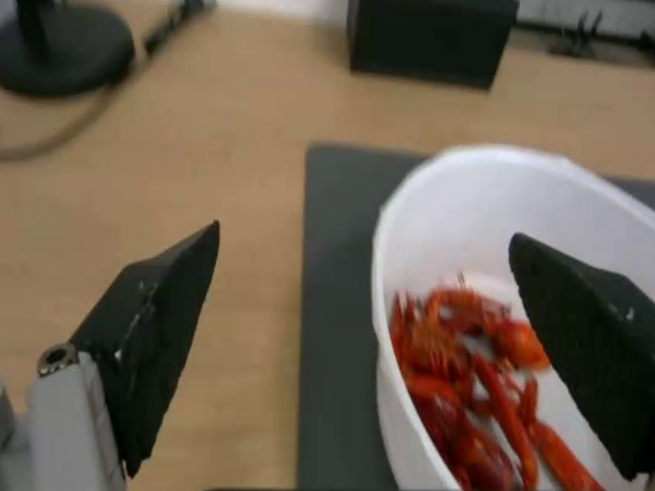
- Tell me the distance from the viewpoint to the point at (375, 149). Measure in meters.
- ~0.435 meters.
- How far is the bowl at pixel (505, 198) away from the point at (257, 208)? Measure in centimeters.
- ~21.8 centimeters.
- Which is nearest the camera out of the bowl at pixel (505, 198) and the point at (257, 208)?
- The bowl at pixel (505, 198).
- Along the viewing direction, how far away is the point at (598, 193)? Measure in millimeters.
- ~270 millimeters.
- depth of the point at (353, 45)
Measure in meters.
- ~0.496 meters.
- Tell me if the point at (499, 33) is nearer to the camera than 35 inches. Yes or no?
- Yes.
